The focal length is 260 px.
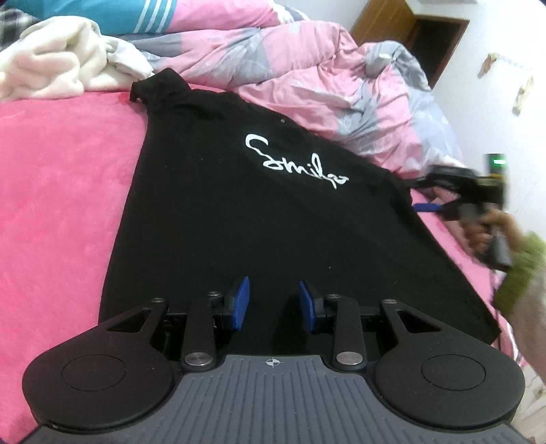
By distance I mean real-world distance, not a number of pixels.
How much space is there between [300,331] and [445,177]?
0.331 meters

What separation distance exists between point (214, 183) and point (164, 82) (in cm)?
20.3

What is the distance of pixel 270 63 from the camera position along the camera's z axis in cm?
53.0

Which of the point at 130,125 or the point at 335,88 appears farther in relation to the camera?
the point at 335,88

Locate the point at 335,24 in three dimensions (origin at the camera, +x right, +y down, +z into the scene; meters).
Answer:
(0.194, -0.630, 0.602)

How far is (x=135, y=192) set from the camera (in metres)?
0.161

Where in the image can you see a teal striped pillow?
[102, 13]

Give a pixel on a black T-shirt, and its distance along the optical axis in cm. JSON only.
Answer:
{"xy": [239, 212], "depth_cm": 20.7}

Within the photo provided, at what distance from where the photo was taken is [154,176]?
18.5 centimetres

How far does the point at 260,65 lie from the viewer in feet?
1.701

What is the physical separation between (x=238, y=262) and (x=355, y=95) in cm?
60.0

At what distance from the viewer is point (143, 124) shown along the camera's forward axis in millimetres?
259

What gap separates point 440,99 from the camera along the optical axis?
1.560 metres

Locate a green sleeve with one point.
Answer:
(522, 273)

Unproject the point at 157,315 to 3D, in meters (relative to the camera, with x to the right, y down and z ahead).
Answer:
(-0.041, 0.032, 0.080)

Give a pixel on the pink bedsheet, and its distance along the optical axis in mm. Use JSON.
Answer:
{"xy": [61, 191], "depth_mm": 128}

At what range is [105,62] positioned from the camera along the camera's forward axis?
27.6 cm

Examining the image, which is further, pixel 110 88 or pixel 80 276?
pixel 110 88

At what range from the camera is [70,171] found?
5.70 inches

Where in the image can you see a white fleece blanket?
[47,68]

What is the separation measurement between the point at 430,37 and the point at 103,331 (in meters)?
2.928

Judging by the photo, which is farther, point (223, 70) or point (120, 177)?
point (223, 70)
